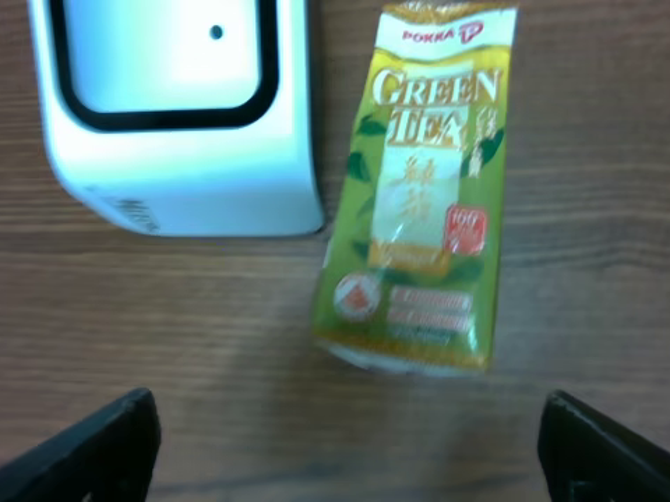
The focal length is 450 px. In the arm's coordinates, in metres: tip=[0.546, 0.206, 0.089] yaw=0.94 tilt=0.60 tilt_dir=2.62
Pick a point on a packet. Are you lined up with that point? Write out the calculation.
Packet: at (404, 304)
Spot straight below the gripper: (363, 370)
Gap right in the image: about 0.014 m
Gap up in the image: about 0.025 m
Image right, in the arm's axes = (cos(yaw), sin(yaw)) = (cos(0.94), sin(0.94)) = (0.590, 0.808)
Image up, in the arm's axes = (-sin(yaw), cos(yaw)) = (-0.808, 0.590)
Move = gap right * image right + gap up * image up = 0.014 * (0.590, 0.808) + 0.025 * (-0.808, 0.590) = (-0.012, 0.026) m
Target = tip + move = (0.546, 0.206) + (-0.012, 0.026) = (0.534, 0.232) m
Length of the move = sqrt((-0.012)^2 + 0.026^2) = 0.029 m
Lined up (within 0.02 m)? 0.029 >= 0.02, so no
